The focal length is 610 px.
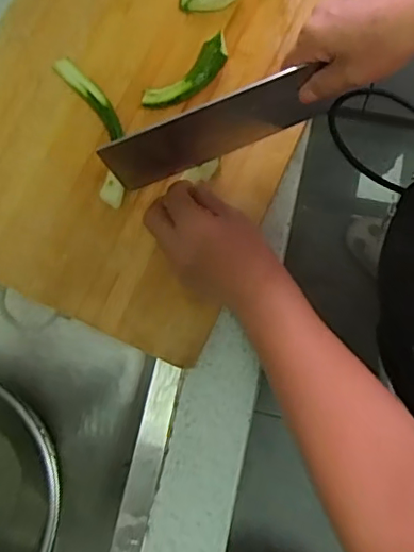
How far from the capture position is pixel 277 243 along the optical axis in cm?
53.4

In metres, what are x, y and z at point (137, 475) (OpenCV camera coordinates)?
(-0.056, 0.165, 0.555)

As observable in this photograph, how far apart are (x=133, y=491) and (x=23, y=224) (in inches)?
9.67

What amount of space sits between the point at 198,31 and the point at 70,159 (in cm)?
17.1

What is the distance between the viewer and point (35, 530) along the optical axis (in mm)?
640

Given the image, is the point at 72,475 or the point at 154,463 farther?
the point at 72,475

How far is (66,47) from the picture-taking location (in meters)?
0.563

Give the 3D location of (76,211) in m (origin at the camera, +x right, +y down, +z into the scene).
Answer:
(-0.115, -0.060, 0.550)

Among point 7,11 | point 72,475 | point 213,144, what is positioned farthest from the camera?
point 72,475

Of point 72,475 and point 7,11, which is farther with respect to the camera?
point 72,475

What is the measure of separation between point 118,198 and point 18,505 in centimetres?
33.4

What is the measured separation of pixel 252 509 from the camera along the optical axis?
1.270 m

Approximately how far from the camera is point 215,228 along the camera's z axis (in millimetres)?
478

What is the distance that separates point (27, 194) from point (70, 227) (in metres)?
0.052

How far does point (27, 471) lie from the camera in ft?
2.211

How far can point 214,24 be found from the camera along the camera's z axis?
554 mm

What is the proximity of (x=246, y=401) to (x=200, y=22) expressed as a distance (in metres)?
0.350

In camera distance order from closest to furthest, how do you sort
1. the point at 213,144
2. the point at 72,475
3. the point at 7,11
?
the point at 213,144
the point at 7,11
the point at 72,475

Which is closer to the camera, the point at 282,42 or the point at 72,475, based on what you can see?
the point at 282,42

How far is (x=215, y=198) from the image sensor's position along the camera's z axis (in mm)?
516

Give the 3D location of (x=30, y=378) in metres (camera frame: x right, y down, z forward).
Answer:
(-0.206, 0.115, 0.769)

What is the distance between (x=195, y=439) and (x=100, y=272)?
0.162m

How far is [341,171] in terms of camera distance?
1.887m
